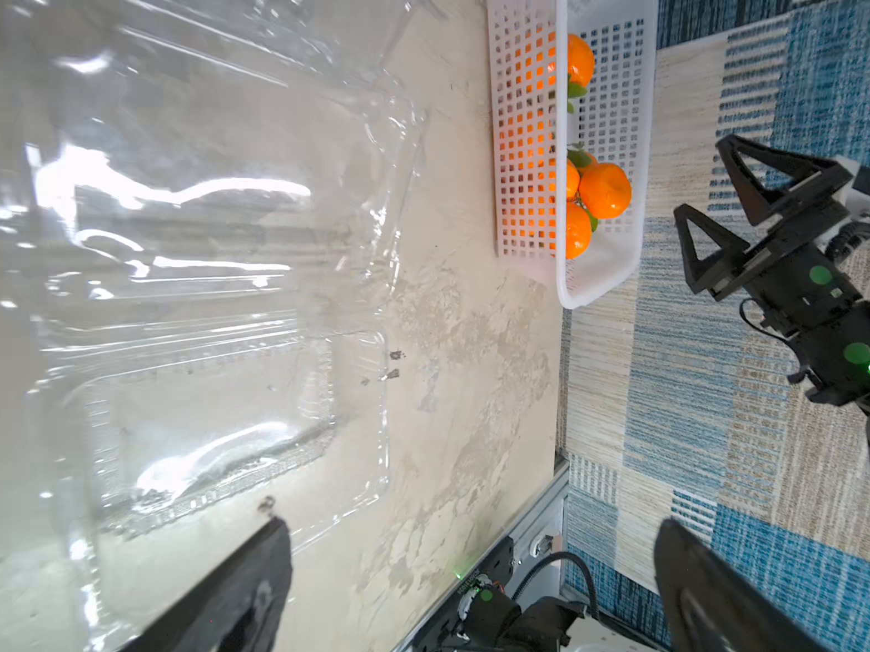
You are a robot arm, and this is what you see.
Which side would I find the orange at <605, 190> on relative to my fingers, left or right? right
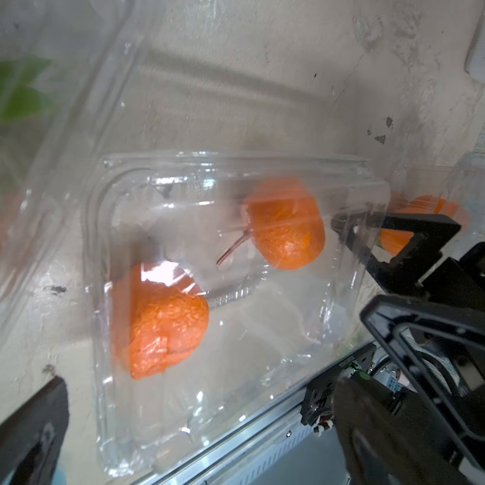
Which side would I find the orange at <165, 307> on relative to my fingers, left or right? left
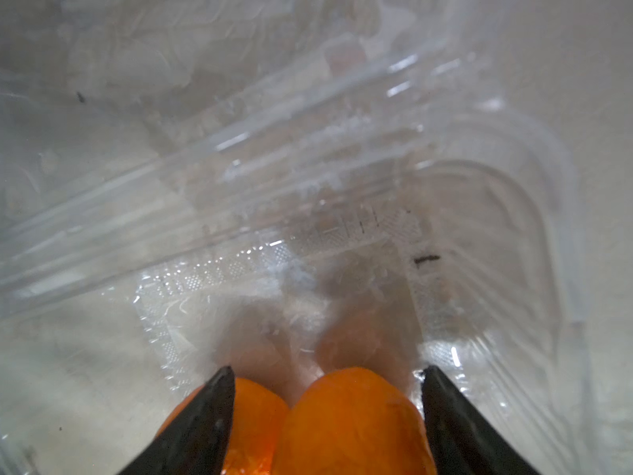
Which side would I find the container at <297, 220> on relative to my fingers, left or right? left
